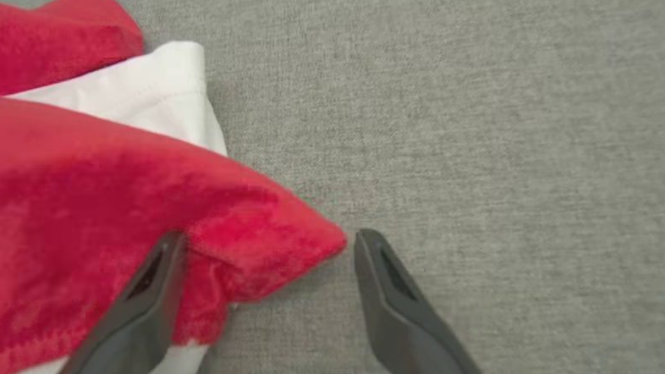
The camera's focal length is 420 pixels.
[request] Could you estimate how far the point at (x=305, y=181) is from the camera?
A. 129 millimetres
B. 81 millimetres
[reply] A
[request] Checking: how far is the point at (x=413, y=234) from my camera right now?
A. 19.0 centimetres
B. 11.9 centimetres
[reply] B
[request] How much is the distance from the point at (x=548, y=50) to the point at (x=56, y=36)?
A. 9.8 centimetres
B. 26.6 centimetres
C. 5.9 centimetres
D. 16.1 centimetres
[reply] D
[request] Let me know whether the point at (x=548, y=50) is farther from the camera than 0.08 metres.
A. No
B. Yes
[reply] B
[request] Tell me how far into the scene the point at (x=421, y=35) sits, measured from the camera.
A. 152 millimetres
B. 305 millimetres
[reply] A
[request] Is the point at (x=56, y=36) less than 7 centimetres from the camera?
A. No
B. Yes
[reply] A
